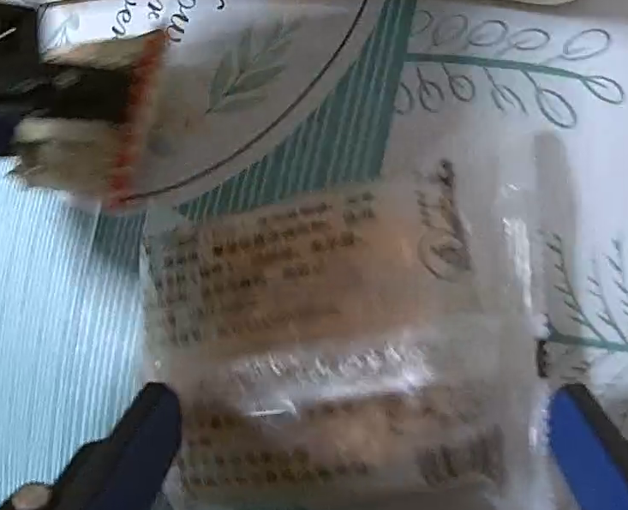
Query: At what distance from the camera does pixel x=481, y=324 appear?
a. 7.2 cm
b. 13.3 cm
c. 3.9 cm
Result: b
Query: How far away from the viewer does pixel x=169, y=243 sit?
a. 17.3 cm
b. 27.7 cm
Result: a
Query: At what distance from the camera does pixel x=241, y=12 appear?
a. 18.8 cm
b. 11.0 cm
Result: a
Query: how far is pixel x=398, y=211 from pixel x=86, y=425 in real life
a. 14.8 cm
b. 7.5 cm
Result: a
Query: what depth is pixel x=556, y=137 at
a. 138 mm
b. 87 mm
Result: a
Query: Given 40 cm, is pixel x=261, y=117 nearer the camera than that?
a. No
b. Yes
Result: b
